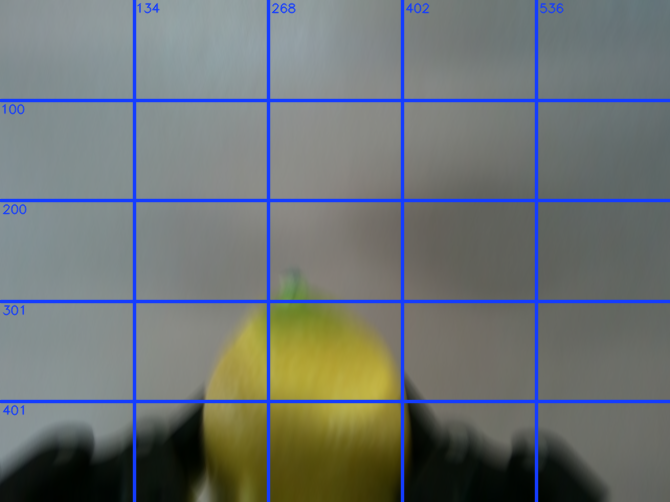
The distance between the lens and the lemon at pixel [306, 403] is 10.1 centimeters.
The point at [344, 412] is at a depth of 10.2 centimeters.
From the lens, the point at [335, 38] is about 20.7 centimeters away.
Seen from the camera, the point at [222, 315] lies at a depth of 30.3 centimeters.
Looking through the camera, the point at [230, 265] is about 28.0 centimeters away.
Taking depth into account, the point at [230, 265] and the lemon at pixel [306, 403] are 19.3 centimeters apart.
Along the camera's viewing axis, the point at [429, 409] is 32.7 centimeters out.
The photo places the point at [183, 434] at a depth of 11.4 centimeters.
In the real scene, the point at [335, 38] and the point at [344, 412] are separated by 18.4 centimeters, point to point.
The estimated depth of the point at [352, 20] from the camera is 20.2 centimeters.
